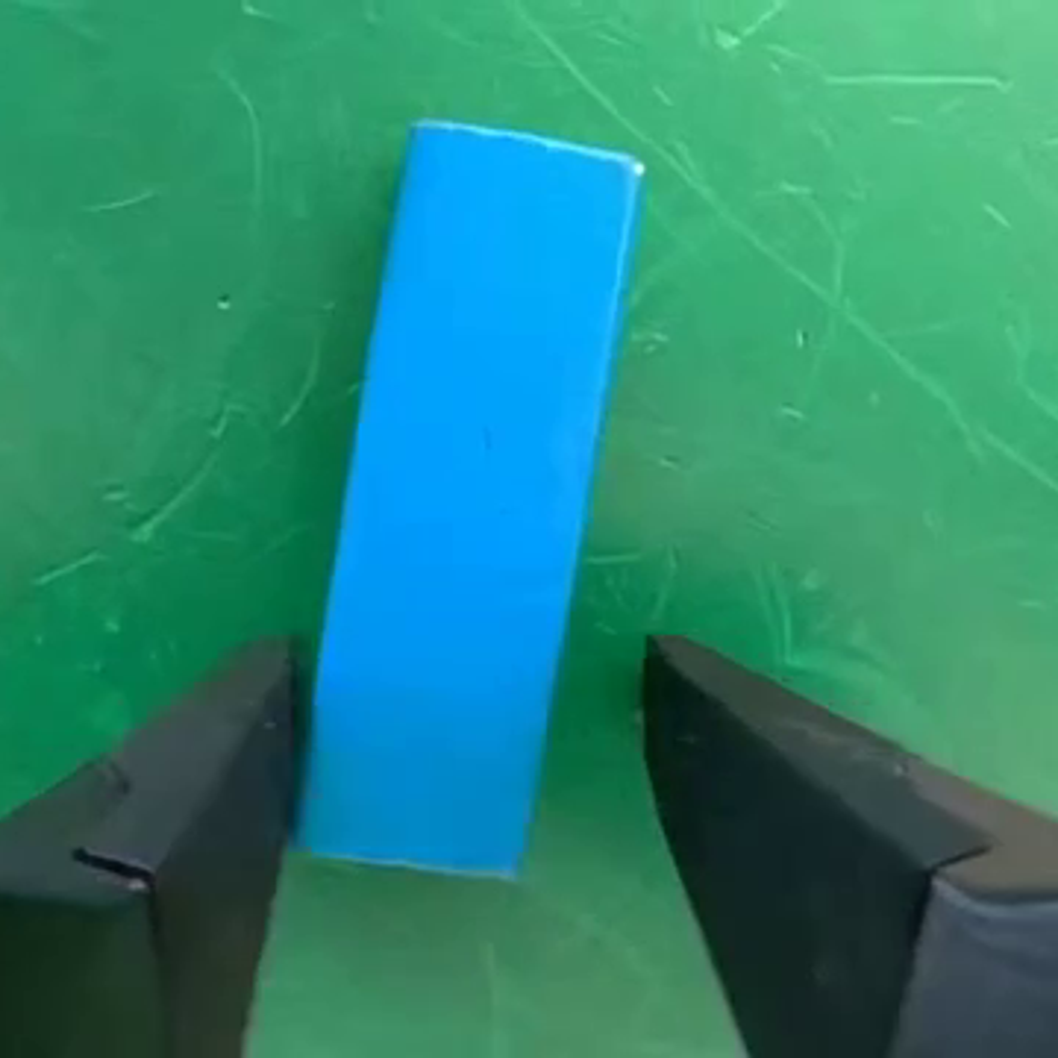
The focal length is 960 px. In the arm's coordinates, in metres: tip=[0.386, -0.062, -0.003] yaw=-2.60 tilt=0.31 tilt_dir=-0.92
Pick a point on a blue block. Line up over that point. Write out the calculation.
Blue block: pixel (477, 483)
Where the gripper would land: (490, 682)
Gap right in the image ≈ -0.003 m
Gap up in the image ≈ 0.023 m
Image right, in the arm's axes = (cos(yaw), sin(yaw)) = (cos(-2.60), sin(-2.60)) = (-0.857, -0.516)
Image up, in the arm's axes = (-sin(yaw), cos(yaw)) = (0.516, -0.857)
Move = gap right × image right + gap up × image up = -0.003 × (-0.857, -0.516) + 0.023 × (0.516, -0.857) = (0.014, -0.018) m
Target = tip + move = (0.386, -0.062) + (0.014, -0.018) = (0.400, -0.080) m
Length of the move = √(0.014² + (-0.018)²) = 0.023 m
Lined up before moving (within 0.02 m)? 0.023 ≥ 0.02, so no
